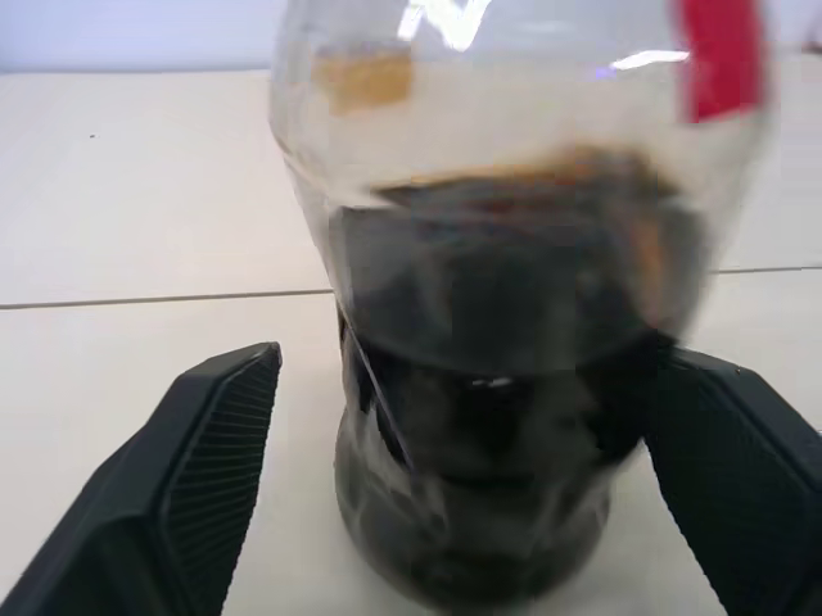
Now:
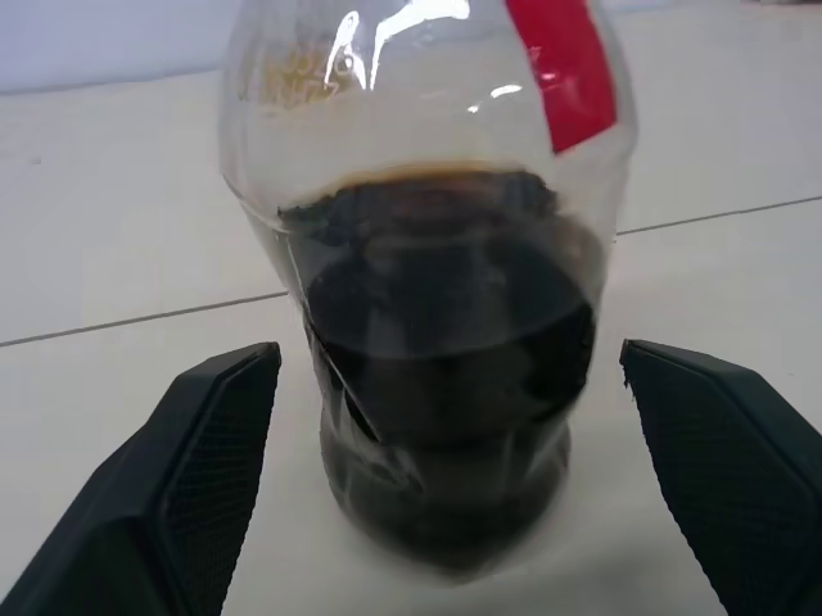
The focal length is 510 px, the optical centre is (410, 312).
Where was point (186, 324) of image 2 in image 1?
[186, 312]
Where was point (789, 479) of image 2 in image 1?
on the gripper
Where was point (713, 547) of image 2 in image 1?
on the gripper
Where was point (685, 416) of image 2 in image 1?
on the gripper
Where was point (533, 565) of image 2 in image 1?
out of view
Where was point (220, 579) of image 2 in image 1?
on the gripper
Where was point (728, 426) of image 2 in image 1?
on the gripper
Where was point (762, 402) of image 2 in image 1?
on the gripper
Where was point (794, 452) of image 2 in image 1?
on the gripper
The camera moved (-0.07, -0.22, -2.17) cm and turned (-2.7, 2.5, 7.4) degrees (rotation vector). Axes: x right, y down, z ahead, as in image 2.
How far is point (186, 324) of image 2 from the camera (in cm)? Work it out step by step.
Same point in image 1: (186, 312)
Lens distortion: small
With the camera's turn undone = (186, 312) rotated by (2.7, -2.5, -7.4) degrees = (159, 319)
Parallax in x = 159 - 186 = -27 px
Pixels from centre = 159 - 410 = -251 px
Depth = (focal length × move right - pixels from centre × move ahead) / parallax = (510 × (-0.07) - (-251) × (-2.17)) / (-27) = (-35.7 - 544.67) / (-27) = -580.37 / (-27) = 21.5 cm
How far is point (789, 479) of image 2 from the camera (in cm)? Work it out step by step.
Same point in image 1: it moves with the camera, so can't triangulate
Depth ≈ 6.0 cm
